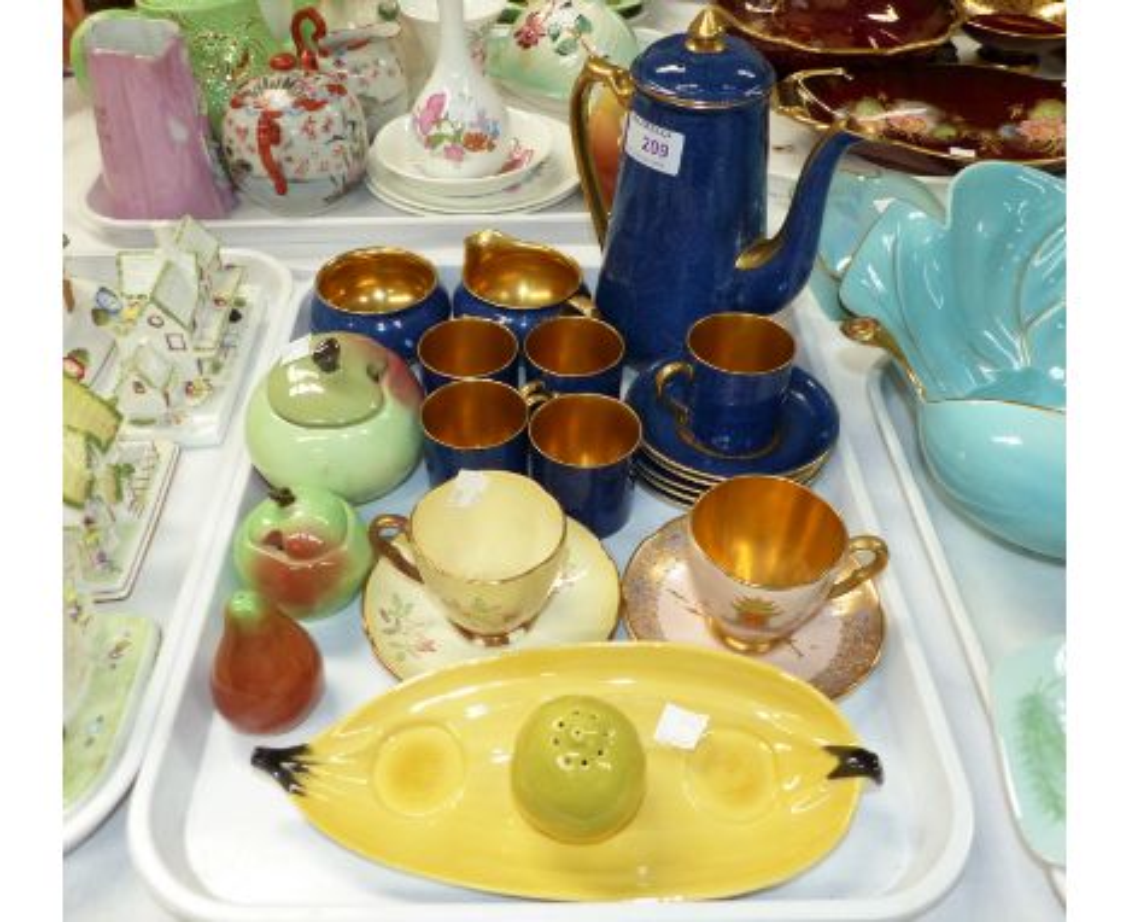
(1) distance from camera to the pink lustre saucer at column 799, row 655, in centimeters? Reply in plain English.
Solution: About 77.1cm from the camera.
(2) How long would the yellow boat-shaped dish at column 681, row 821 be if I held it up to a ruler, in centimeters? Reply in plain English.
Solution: close to 27.6cm
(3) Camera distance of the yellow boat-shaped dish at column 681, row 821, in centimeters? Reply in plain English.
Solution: 70.6cm, roughly.
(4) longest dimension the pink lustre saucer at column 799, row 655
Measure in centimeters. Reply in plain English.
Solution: My estimate is 13.1cm.
